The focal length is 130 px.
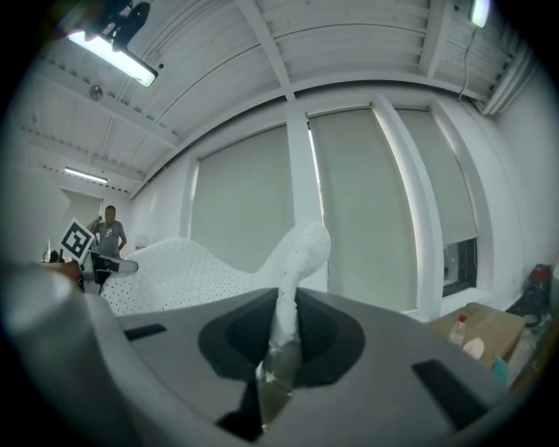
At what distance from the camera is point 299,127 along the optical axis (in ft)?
3.922

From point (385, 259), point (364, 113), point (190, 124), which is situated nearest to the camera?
point (385, 259)

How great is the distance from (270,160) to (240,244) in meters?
0.966

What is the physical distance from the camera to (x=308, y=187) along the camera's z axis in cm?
107.2

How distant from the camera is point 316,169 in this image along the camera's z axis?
1.112 m

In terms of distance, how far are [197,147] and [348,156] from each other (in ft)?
6.895

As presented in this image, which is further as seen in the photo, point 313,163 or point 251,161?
point 251,161

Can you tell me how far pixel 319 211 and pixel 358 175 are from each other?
20.72 inches

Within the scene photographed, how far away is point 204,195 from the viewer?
5.438 feet

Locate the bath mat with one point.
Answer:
(293, 289)

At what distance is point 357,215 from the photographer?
102.5 cm

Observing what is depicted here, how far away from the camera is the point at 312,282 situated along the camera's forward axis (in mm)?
922

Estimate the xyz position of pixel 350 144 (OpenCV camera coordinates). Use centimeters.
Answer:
(66.0, -78.0, 111.0)

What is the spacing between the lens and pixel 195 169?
5.907 ft

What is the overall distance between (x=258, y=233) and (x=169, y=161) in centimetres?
262.1

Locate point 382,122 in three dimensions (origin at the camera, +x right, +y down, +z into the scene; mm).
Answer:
(1016, -1042, 974)

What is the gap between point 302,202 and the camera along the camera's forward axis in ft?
3.503

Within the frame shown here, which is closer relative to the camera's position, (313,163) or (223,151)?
(313,163)
